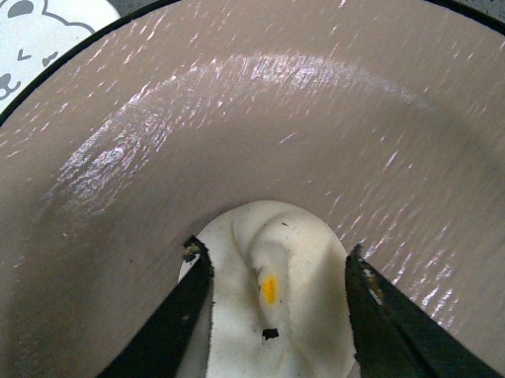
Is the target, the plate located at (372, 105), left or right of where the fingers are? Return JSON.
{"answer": "right"}

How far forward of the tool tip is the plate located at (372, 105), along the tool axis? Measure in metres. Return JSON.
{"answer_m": 0.054}

